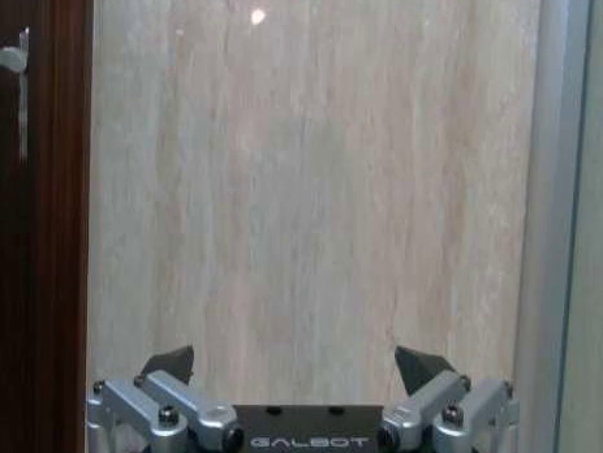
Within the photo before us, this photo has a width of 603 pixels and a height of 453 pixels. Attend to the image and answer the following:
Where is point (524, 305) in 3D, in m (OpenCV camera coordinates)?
(0.249, 0.066, 0.490)

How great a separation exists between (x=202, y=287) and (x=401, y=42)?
30.8 cm

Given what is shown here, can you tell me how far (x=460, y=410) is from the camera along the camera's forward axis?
14.1 centimetres

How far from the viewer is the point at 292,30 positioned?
1.541ft

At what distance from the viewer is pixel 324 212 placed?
1.587 feet

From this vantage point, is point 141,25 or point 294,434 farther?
point 141,25

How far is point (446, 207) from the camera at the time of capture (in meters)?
0.49

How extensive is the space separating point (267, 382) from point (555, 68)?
40.9cm

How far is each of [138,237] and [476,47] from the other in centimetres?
41.7

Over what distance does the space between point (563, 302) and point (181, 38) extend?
468 millimetres

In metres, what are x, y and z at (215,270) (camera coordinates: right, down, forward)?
(-0.100, 0.037, 0.480)

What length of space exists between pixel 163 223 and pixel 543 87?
44.0 cm

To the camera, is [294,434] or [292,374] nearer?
[294,434]

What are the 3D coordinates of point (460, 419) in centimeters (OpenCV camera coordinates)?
(5.0, 4.6, 13.8)

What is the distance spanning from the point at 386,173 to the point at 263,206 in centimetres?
14.2

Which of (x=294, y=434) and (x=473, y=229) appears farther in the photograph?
(x=473, y=229)

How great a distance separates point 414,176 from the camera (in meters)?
0.49

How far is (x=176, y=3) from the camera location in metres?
0.46

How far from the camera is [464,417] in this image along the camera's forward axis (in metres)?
0.14

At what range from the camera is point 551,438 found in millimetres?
471

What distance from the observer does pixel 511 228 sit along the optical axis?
0.50m
